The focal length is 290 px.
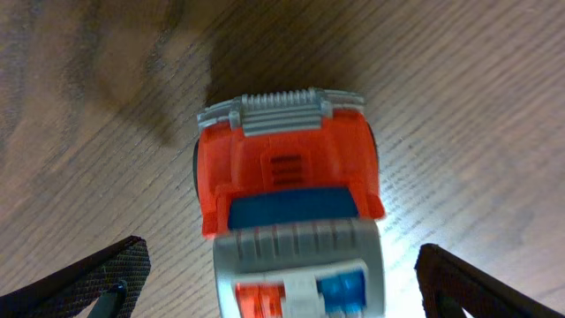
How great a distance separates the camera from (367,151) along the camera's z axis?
83 millimetres

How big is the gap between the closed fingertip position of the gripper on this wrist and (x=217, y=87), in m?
0.070

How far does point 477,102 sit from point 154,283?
0.181m

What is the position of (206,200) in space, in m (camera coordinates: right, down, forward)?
(-0.021, 0.012, 0.082)

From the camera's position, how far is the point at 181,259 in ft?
0.490

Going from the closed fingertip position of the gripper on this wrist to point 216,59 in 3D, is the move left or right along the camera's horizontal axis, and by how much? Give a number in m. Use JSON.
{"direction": "left", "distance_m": 0.024}

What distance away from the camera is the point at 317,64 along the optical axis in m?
0.111

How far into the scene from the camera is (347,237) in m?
0.062

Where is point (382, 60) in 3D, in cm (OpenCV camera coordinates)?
(4.0, -3.8, 11.0)

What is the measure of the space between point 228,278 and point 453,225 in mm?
130

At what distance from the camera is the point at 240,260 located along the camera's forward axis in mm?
62

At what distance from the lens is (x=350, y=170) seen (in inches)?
3.10

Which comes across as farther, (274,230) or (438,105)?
(438,105)

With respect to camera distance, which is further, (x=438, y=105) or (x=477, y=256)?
(x=477, y=256)

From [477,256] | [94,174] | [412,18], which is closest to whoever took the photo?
[412,18]

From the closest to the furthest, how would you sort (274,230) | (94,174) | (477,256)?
(274,230) → (94,174) → (477,256)

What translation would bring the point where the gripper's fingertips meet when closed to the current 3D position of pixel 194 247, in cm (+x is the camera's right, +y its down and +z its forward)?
(-4.3, 1.1, 5.1)

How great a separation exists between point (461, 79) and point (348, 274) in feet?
0.318

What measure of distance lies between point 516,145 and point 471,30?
2.27 inches

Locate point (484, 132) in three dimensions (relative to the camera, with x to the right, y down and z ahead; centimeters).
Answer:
(8.9, -1.1, 12.4)

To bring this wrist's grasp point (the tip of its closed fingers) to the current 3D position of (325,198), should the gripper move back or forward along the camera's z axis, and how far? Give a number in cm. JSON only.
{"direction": "back", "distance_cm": 2.3}

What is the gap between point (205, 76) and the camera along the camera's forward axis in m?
0.111

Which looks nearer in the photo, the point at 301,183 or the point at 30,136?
the point at 301,183

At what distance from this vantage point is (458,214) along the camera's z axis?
0.465ft

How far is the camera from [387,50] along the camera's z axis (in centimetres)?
10.9

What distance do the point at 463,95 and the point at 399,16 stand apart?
0.043 metres

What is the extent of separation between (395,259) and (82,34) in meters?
0.174
